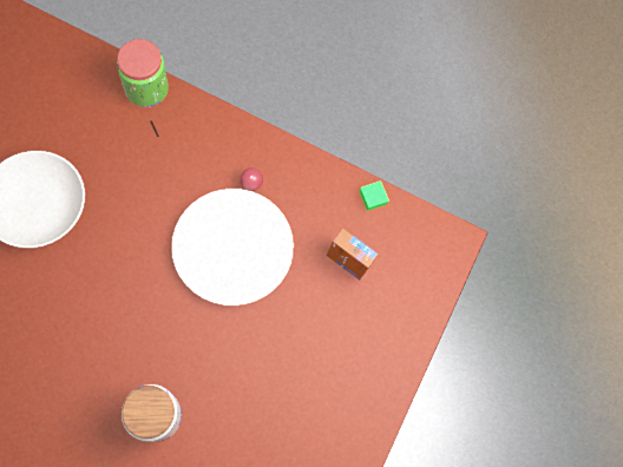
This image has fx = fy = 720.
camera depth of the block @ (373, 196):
125 centimetres
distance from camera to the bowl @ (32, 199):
121 centimetres
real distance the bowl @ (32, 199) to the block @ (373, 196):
58 centimetres
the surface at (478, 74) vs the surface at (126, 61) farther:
the surface at (478, 74)
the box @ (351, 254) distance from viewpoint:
114 centimetres
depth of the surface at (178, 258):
119 centimetres
